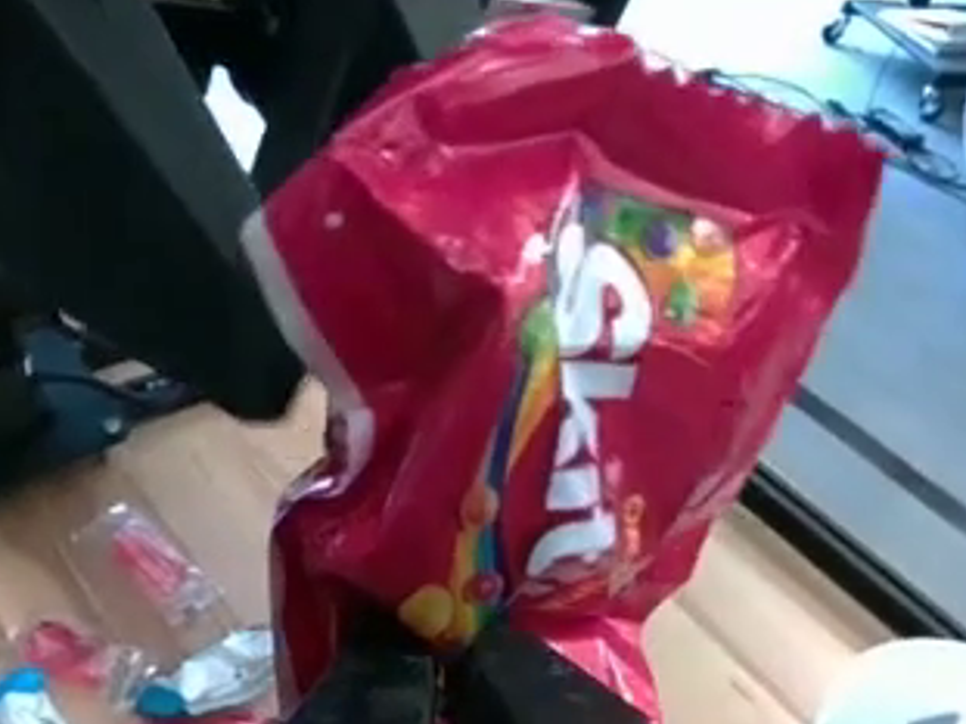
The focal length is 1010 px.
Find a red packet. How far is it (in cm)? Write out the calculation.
Pixel: (420, 616)
Opposite edges: (399, 619), (634, 44)
Apparent size = sqrt((634 - 399)^2 + (619 - 44)^2) = 621 px
Physical size: about 5.8 cm
Distance from the camera = focal length * physical size / apparent size = 1010 * 5.8 / 621 = 9.4 cm
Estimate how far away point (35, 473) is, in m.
0.538
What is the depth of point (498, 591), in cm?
9.6
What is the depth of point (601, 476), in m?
0.096
